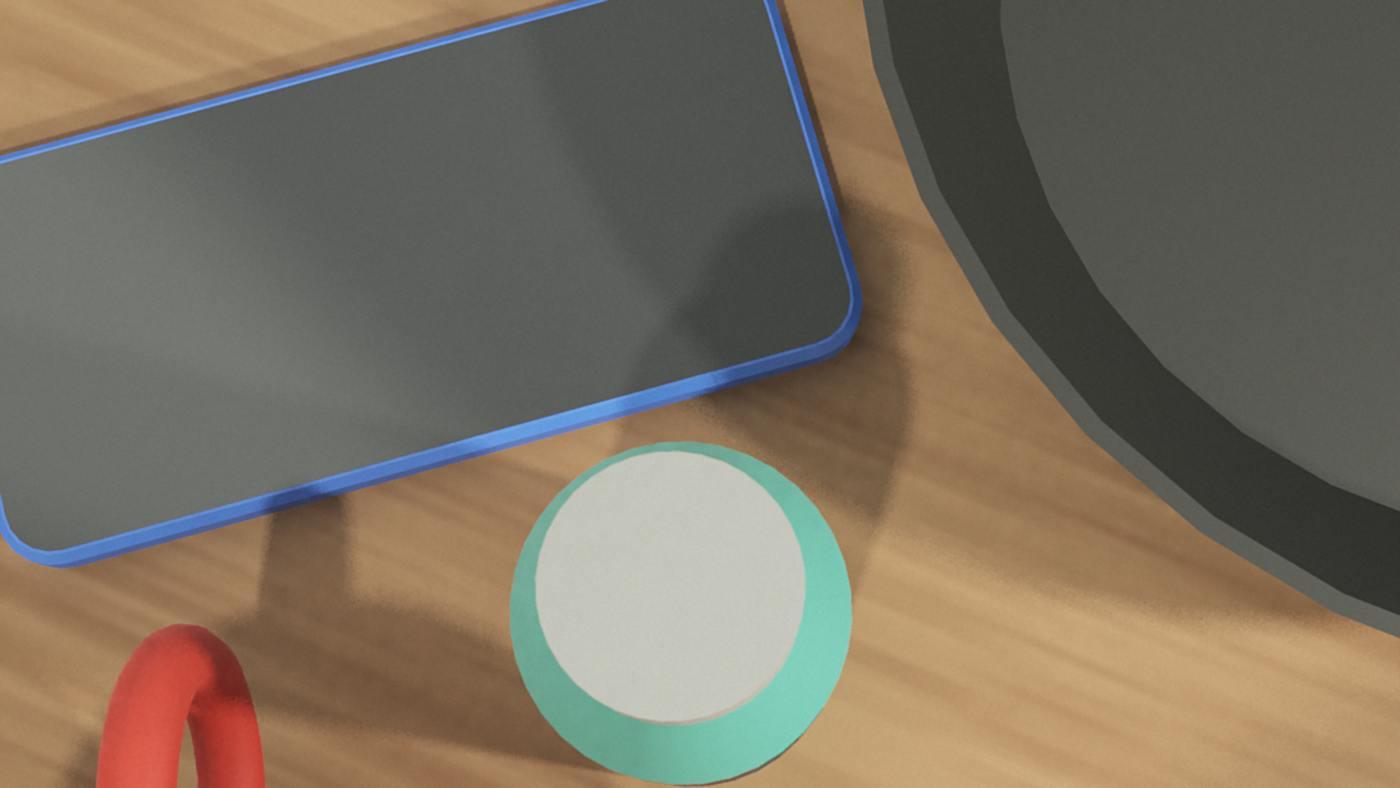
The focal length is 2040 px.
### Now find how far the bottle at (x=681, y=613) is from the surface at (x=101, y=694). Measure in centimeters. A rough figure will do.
14

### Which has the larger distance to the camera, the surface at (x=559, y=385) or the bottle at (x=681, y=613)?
surface at (x=559, y=385)

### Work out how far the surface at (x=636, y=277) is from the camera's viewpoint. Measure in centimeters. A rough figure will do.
33

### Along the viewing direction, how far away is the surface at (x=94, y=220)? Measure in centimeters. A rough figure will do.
34

